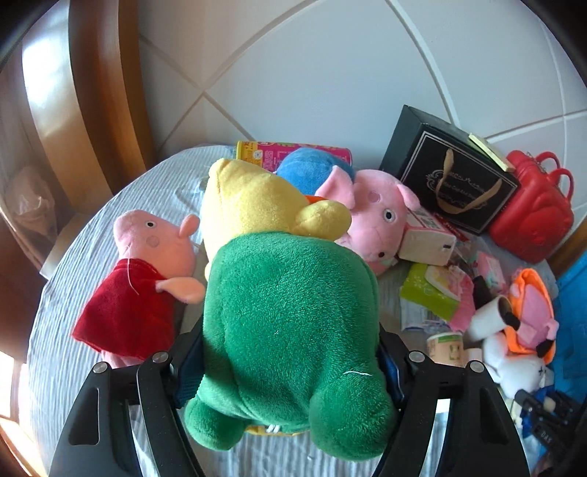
estimated depth of the spot at pixel (180, 251): 0.240 m
distance the spot at pixel (334, 168) to the spot at pixel (368, 298): 0.190 m
depth reading for the spot at pixel (368, 298): 0.088 m
the spot at pixel (366, 343) range from camera: 0.077 m
